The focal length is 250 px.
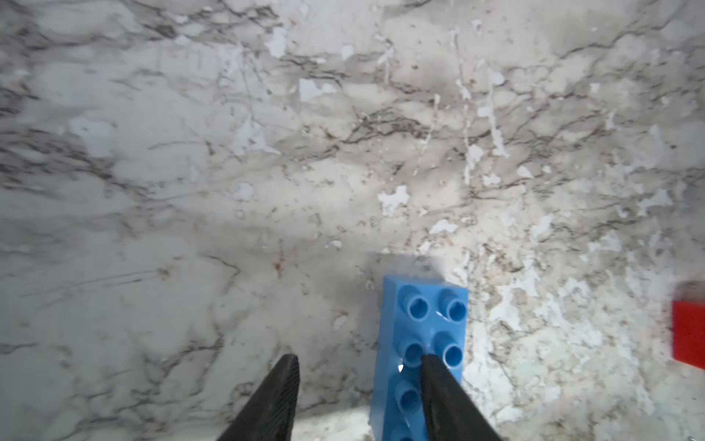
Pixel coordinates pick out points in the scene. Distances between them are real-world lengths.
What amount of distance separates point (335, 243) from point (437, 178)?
5.9 centimetres

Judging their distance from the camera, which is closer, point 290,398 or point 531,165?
point 290,398

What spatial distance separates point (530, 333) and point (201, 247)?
166 mm

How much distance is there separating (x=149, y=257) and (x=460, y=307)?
128mm

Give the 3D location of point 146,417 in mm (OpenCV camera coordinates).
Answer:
(-86, 74, 101)

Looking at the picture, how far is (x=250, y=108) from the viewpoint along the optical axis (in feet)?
0.36

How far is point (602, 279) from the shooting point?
13.7 cm

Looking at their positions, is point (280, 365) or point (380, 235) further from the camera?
point (380, 235)

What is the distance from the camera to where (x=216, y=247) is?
0.11m

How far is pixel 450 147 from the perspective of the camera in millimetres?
125

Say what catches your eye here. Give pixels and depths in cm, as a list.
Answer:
- long light-blue brick (427, 324): 9.5 cm

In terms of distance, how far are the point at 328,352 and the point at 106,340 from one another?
90 millimetres

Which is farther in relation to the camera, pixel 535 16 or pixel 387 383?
pixel 535 16

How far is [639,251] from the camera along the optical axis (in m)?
0.14

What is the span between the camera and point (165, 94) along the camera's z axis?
105mm

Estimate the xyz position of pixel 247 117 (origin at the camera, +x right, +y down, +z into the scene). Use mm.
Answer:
(-48, -45, 110)

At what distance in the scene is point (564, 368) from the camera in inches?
5.21

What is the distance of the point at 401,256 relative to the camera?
0.392ft
